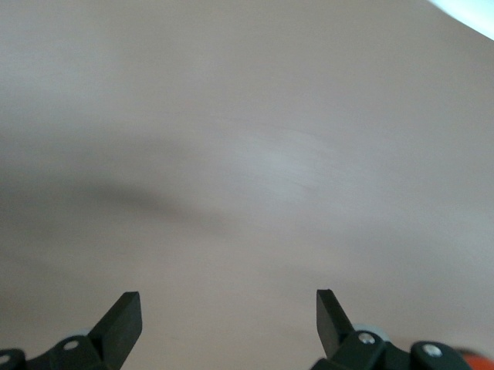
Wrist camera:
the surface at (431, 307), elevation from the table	0 centimetres
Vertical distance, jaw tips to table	20 centimetres
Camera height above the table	35 centimetres
